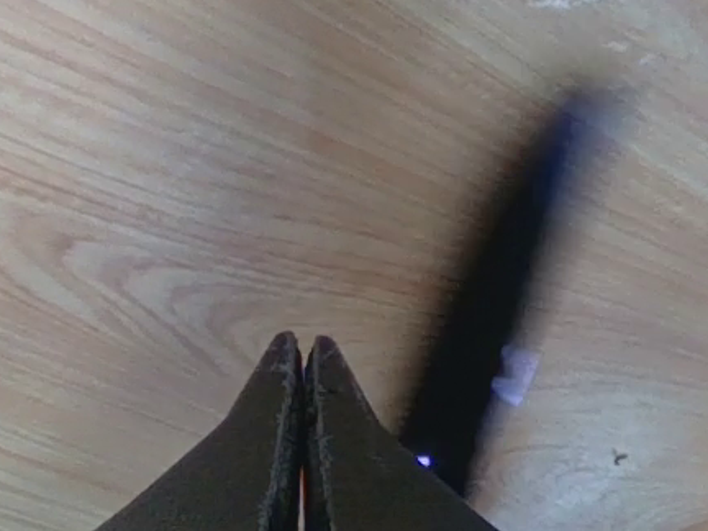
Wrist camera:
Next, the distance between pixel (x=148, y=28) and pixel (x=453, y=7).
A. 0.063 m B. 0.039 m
B
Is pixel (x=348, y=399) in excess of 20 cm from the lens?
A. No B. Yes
A
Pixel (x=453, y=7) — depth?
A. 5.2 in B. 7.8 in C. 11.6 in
A
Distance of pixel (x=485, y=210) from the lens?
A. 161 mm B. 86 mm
A
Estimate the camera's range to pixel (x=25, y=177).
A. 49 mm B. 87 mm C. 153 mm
C
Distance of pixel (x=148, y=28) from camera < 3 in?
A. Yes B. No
B
